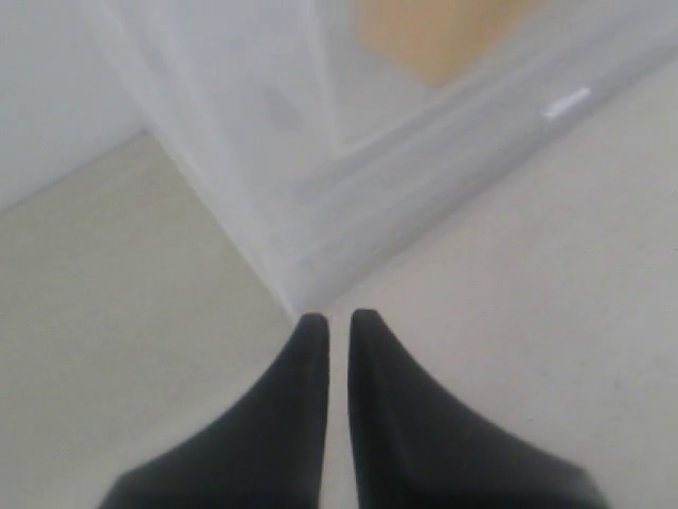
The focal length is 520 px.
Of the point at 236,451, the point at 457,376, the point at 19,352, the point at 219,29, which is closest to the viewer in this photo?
the point at 236,451

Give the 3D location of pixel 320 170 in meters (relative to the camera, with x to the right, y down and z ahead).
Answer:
(-0.007, -0.027, 0.230)

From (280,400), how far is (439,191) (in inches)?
8.83

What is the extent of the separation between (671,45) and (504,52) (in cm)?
14.4

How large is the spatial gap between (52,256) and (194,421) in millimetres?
176

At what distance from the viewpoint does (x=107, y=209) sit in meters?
0.370

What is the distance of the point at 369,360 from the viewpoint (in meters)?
0.091

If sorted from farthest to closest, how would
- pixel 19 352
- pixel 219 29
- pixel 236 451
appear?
pixel 19 352
pixel 219 29
pixel 236 451

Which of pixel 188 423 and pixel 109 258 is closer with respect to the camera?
pixel 188 423

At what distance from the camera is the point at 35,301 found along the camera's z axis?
12.88 inches

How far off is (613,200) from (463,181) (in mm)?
76

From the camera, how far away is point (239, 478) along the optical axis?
54 mm

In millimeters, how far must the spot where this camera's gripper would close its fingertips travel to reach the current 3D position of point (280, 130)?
114

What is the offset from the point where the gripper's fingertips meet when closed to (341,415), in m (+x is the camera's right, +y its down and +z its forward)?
(0.001, 0.051, 0.116)

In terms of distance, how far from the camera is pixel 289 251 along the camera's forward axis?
0.239 m

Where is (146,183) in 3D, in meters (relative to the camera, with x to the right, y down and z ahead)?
(-0.137, -0.034, 0.379)

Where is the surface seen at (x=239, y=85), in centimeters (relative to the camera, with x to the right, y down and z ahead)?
(-3.4, -5.1, 18.4)

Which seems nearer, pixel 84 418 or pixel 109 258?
pixel 84 418

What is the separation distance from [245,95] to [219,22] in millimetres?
26

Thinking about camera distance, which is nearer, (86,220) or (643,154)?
(643,154)

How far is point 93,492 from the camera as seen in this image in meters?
0.238

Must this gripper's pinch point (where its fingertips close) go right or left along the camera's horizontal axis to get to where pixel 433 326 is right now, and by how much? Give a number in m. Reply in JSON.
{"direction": "right", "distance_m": 0.045}

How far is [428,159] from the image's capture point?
0.883 feet

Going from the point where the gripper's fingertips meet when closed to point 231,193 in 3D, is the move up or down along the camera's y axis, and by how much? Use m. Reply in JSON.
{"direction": "up", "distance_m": 0.047}

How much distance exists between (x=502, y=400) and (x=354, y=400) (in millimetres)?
148

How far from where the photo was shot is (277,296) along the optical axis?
0.286 meters

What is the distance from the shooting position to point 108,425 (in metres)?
0.259
